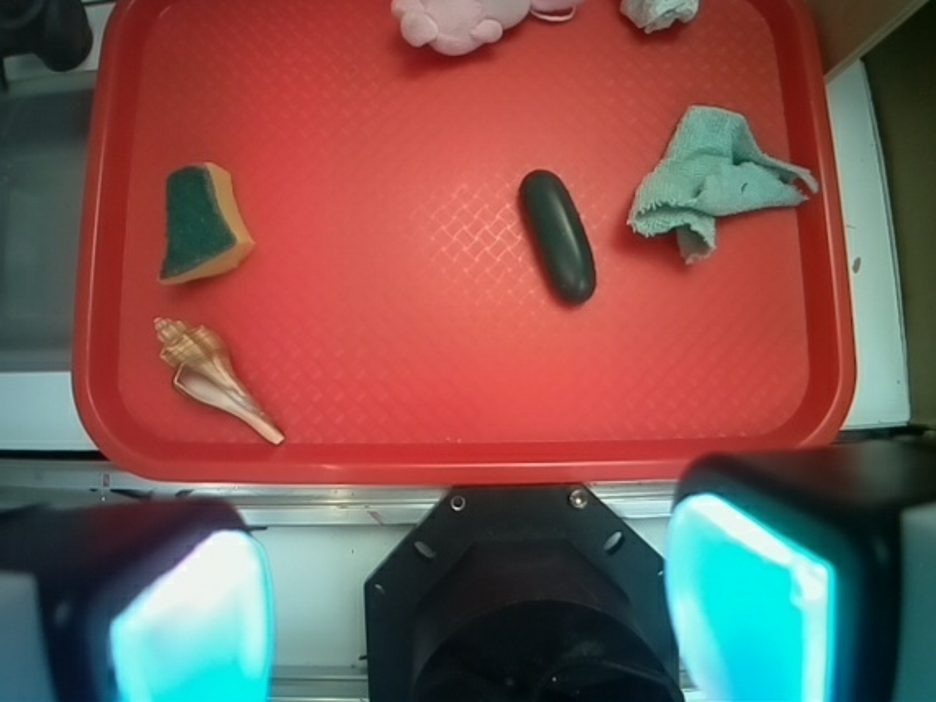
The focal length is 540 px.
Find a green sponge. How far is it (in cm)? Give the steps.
Location: (200, 221)
Endpoints: (205, 277), (213, 164)
Apparent span = √((213 − 205)² + (277 − 164)²) = 113 px
Physical span ≈ 6.4 cm
Depth = focal length × physical span / apparent span = 540 × 6.4 / 113 = 30.6 cm
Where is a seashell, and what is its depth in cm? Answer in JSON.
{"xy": [215, 380], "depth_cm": 29.0}
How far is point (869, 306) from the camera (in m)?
0.33
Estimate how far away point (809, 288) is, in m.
0.32
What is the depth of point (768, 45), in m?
0.33
